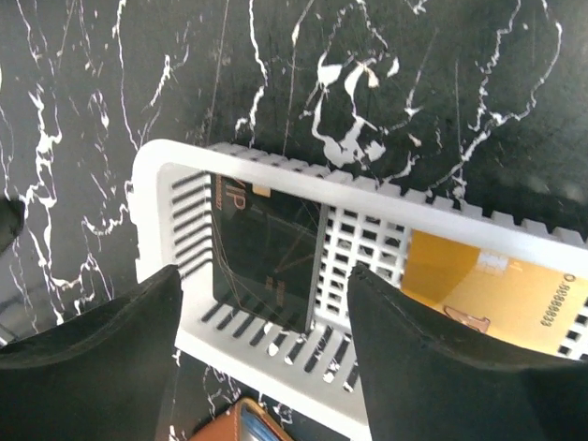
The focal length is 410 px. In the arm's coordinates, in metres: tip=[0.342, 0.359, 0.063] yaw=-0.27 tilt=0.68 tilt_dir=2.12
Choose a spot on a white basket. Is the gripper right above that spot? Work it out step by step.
White basket: at (299, 368)
Where the gripper would land: (302, 236)
Error right in the image ≈ 0.008 m
Error up in the image ≈ -0.059 m
Image right, in the arm's axes = (cos(yaw), sin(yaw)) = (cos(-0.27), sin(-0.27)) = (0.964, -0.267)
Image up, in the arm's axes = (-sin(yaw), cos(yaw)) = (0.267, 0.964)
Move = error right · image right + error up · image up = 0.008 · (0.964, -0.267) + (-0.059) · (0.267, 0.964) = (-0.008, -0.059) m
Goal = tip + move = (0.342, 0.359) + (-0.008, -0.059) = (0.334, 0.300) m
Distance to move = √((-0.008)² + (-0.059)²) = 0.060 m
Lined up (within 0.02 m)? 0.060 ≥ 0.02, so no
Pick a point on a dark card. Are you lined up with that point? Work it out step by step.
Dark card: at (269, 235)
Where the gripper would land: (302, 236)
Error right in the image ≈ -0.016 m
Error up in the image ≈ -0.003 m
Image right, in the arm's axes = (cos(yaw), sin(yaw)) = (cos(-0.27), sin(-0.27)) = (0.964, -0.267)
Image up, in the arm's axes = (-sin(yaw), cos(yaw)) = (0.267, 0.964)
Move = error right · image right + error up · image up = -0.016 · (0.964, -0.267) + (-0.003) · (0.267, 0.964) = (-0.016, 0.001) m
Goal = tip + move = (0.342, 0.359) + (-0.016, 0.001) = (0.326, 0.360) m
Distance to move = √((-0.016)² + 0.001²) = 0.016 m
Lined up (within 0.02 m)? 0.016 < 0.02, so yes
